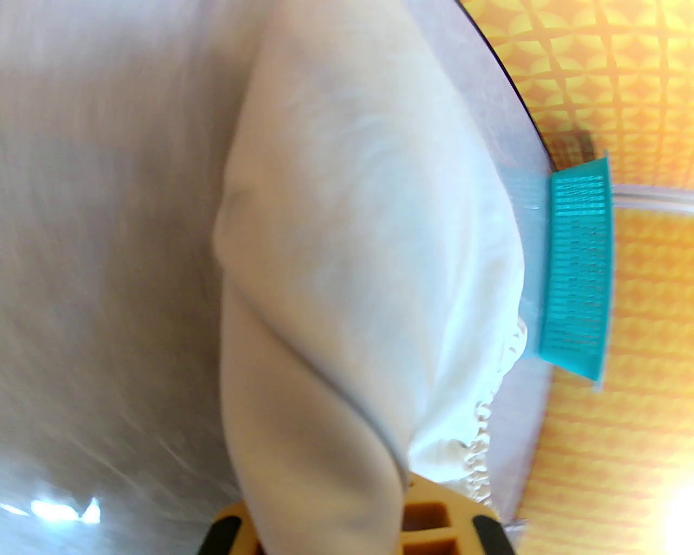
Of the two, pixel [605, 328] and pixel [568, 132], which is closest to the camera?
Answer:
pixel [605, 328]
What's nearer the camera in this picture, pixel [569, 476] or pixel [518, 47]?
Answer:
pixel [518, 47]
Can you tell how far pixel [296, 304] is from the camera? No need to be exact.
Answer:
roughly 7 centimetres
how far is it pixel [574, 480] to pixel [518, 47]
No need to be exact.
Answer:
roughly 77 centimetres
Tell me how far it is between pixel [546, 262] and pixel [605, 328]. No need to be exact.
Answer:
roughly 14 centimetres
